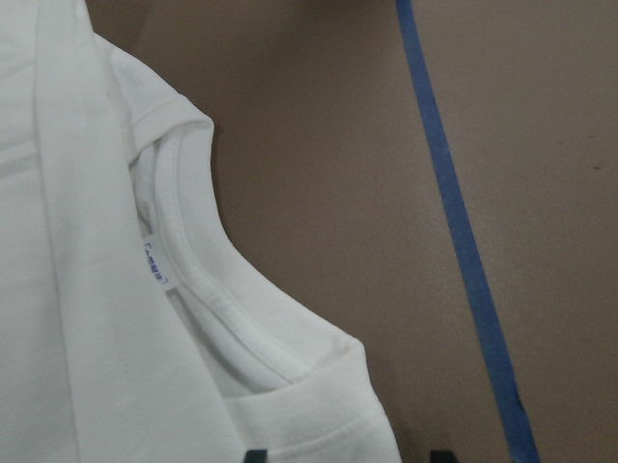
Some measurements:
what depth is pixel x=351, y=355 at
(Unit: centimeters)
17.0 cm
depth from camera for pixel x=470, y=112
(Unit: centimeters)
24.1 cm
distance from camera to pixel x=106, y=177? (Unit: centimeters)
22.4 cm
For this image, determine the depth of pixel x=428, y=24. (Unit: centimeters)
28.2 cm
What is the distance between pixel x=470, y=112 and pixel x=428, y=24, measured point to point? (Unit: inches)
3.1 in
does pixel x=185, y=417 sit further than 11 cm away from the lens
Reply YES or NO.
YES
